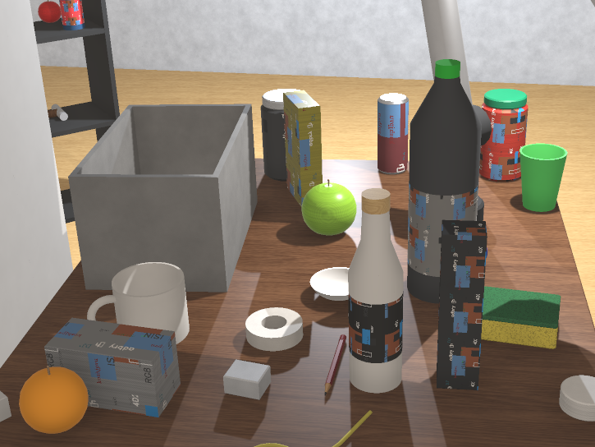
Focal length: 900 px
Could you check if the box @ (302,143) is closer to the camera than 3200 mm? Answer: yep
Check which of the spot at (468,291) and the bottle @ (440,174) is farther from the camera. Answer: The bottle @ (440,174) is further away.
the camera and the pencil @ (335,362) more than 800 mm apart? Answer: yep
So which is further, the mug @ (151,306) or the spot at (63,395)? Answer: That would be the mug @ (151,306).
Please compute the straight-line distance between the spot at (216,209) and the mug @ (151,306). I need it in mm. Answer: About 168 mm apart.
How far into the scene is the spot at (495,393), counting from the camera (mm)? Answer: 1006 mm from the camera.
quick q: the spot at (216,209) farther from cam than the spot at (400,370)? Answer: yep
